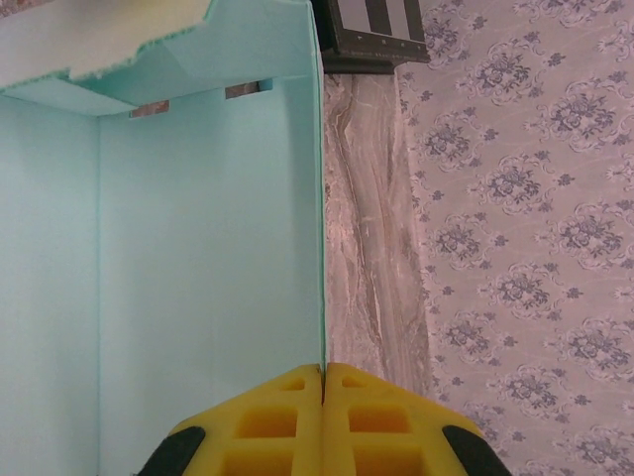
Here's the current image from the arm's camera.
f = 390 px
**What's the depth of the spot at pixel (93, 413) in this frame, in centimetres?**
Approx. 15.6 centimetres

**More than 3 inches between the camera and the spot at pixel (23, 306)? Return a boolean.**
True

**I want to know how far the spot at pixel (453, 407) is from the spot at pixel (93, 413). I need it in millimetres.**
Approx. 445 millimetres

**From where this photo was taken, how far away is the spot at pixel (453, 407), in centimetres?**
Approx. 48.6 centimetres

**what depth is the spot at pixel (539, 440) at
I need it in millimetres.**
Approx. 434 millimetres

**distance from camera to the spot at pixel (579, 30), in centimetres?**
Approx. 35.4 centimetres

